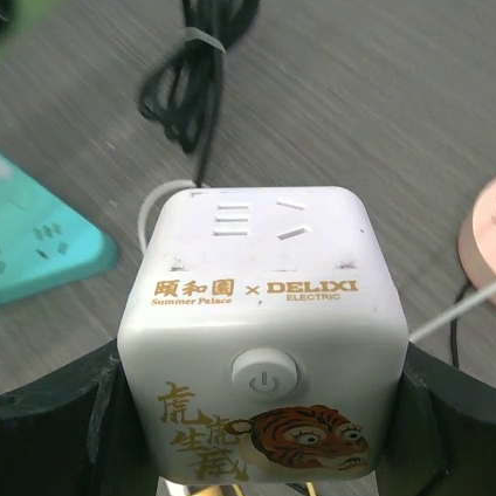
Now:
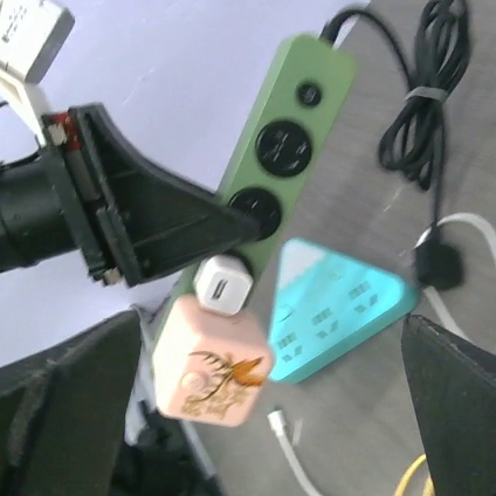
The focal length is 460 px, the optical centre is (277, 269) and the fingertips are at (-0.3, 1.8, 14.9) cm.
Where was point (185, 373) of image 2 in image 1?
out of view
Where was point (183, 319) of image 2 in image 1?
out of view
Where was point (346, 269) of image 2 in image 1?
[36, 200]
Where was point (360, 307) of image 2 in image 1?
[41, 252]
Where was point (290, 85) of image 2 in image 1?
out of view
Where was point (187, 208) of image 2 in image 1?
out of view
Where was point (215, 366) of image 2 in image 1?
out of view
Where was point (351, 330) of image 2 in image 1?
[20, 278]
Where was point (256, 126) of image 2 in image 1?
out of view
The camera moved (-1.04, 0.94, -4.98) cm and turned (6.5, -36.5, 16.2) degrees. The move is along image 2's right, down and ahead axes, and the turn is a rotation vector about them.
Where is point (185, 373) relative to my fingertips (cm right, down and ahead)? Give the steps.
Same point in image 1: out of view, so can't triangulate
Depth ≈ 25.5 cm
Right of the camera = (x - centre x) × depth / focal length = (185 - 277) × 25.5 / 460 = -5.1 cm
Down from the camera = (y - centre y) × depth / focal length = (373 - 269) × 25.5 / 460 = 5.8 cm
From the fingertips = (right, down, depth) - fingertips = (-5.1, 5.8, 25.5) - (-0.3, 1.8, 14.9) = (-4.8, 4.0, 10.6) cm
If I closed now, would that point be between the fingertips? no
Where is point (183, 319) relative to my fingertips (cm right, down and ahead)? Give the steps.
Same point in image 1: out of view, so can't triangulate
Depth ≈ 27.0 cm
Right of the camera = (x - centre x) × depth / focal length = (183 - 277) × 27.0 / 460 = -5.5 cm
Down from the camera = (y - centre y) × depth / focal length = (319 - 269) × 27.0 / 460 = 2.9 cm
From the fingertips = (right, down, depth) - fingertips = (-5.5, 2.9, 27.0) - (-0.3, 1.8, 14.9) = (-5.2, 1.1, 12.1) cm
If I closed now, would that point be between the fingertips? no
